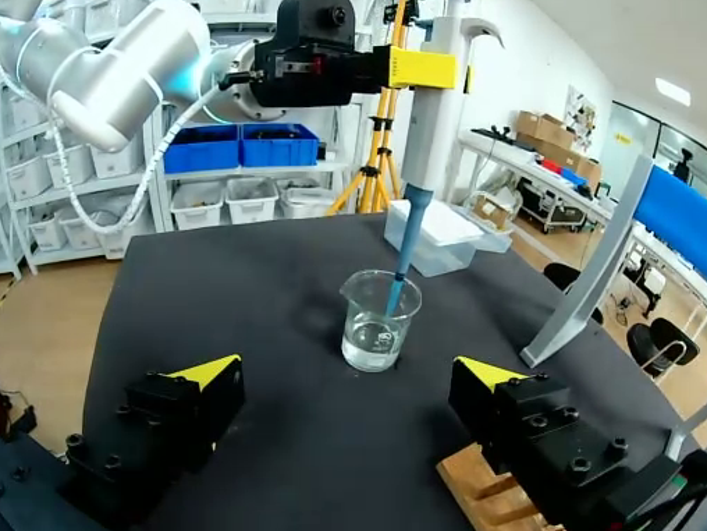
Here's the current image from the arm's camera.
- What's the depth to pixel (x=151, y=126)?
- 110.4 cm
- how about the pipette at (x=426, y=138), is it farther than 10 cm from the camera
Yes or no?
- Yes
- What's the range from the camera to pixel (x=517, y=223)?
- 278.4 cm
